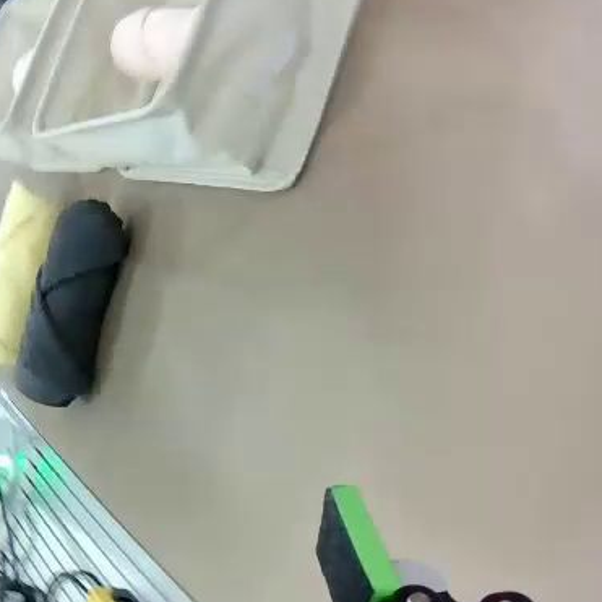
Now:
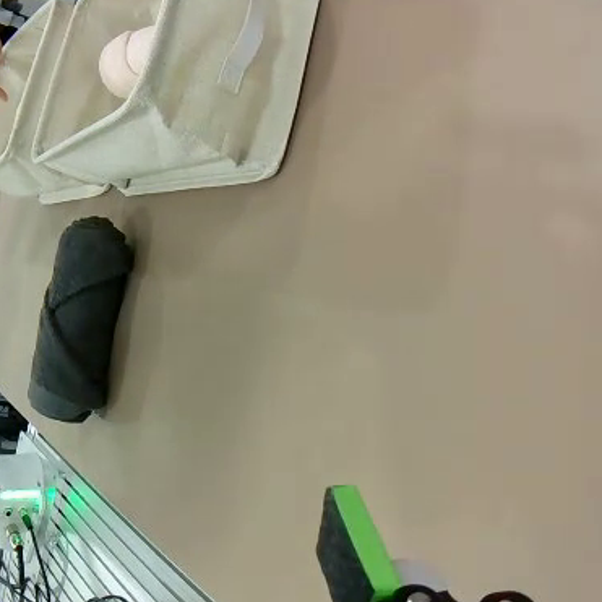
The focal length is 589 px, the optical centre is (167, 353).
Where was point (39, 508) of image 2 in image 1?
[9, 477]
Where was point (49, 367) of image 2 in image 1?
[36, 351]
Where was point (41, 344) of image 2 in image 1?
[30, 327]
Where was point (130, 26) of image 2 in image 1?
[149, 2]
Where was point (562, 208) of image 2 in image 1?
[585, 277]
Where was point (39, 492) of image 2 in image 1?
[9, 459]
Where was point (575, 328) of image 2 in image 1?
[582, 398]
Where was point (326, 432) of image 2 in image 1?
[324, 457]
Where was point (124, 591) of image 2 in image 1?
[93, 568]
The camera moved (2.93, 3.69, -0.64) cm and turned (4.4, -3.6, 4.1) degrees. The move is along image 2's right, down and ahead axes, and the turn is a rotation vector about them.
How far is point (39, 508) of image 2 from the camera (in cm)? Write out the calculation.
In image 1: (9, 477)
Lens distortion: too large to triangulate
Depth ≈ 104.8 cm
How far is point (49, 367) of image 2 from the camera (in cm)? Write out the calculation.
In image 1: (36, 351)
Lens distortion: small
With the camera's turn undone = (36, 351) rotated by (-4.4, 3.6, -4.1) degrees = (76, 404)
Shift in y = 404 - 367 = 37 px
Pixels from centre = 404 - 353 = 51 px
Depth = (focal length × move down - pixels from centre × move ahead) / shift = (589 × 3.69 - 51 × (-0.64)) / 37 = (2173.41 - (-32.64)) / 37 = 2206.05 / 37 = 59.6 cm
